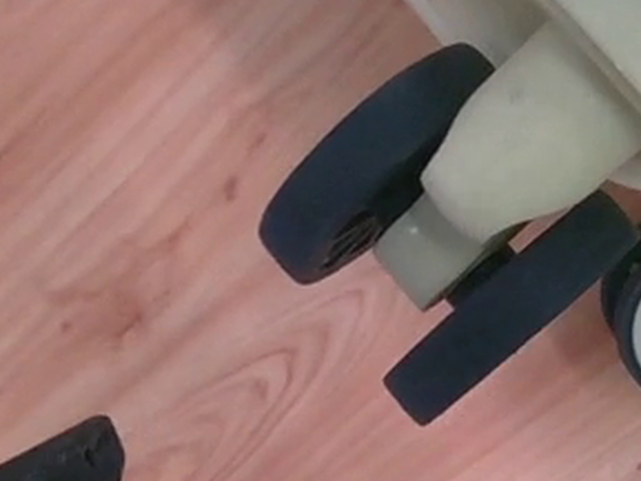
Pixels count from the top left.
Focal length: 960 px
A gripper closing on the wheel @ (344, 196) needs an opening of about 1.9 centimeters.
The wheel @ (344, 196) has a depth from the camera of 16.4 centimeters.
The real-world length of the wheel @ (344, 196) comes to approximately 5.0 centimeters.
